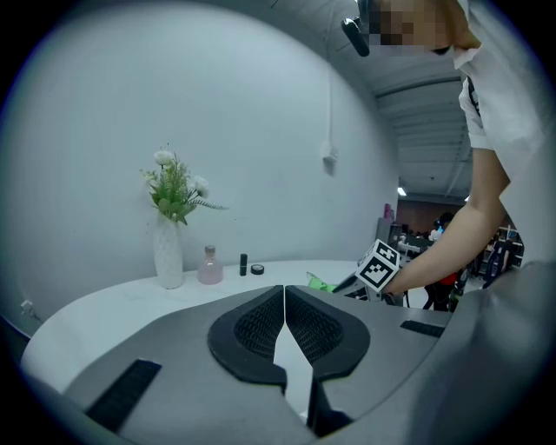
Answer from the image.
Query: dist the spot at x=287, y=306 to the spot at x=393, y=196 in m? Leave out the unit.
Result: 2.207
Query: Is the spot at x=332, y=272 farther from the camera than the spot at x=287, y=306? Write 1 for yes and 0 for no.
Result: 1
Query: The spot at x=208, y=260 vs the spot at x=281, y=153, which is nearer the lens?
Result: spot at x=208, y=260
